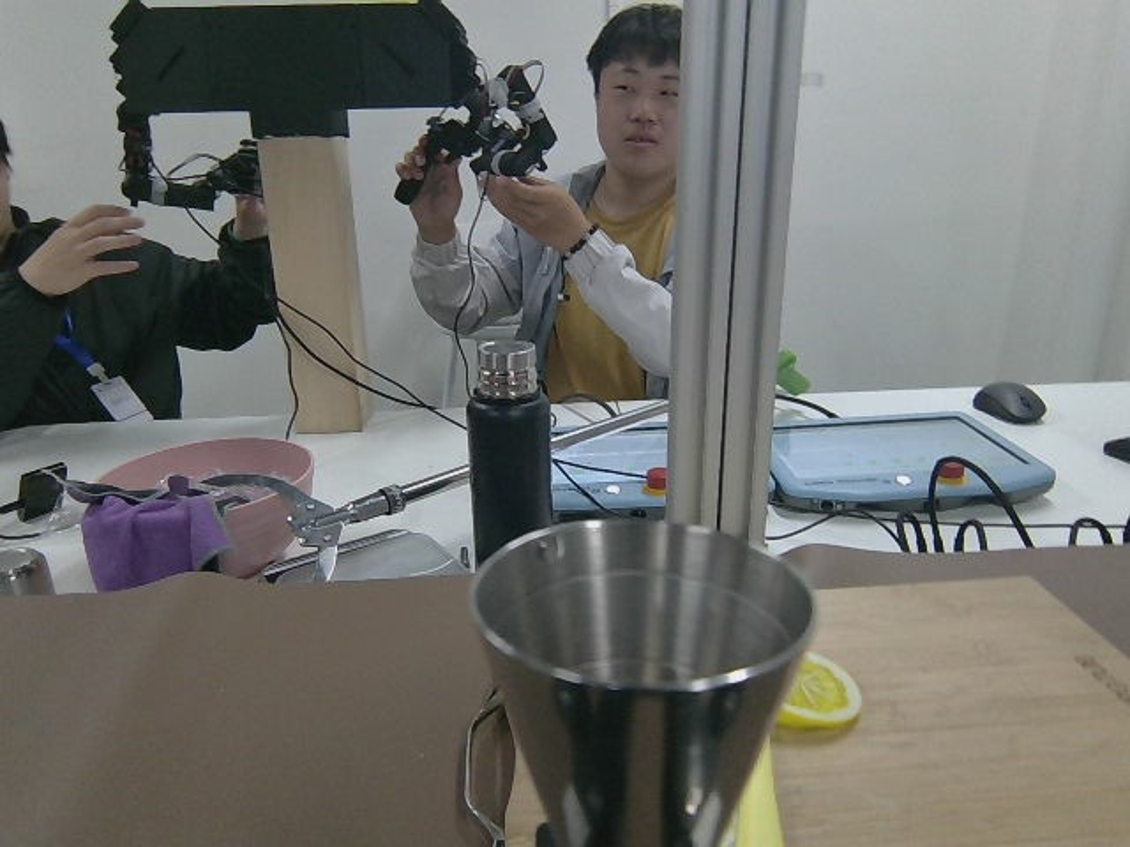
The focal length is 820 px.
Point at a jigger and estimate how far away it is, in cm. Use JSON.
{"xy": [645, 643], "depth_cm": 14.7}
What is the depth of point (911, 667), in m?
0.417
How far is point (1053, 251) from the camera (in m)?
2.337
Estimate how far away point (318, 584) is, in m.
0.553
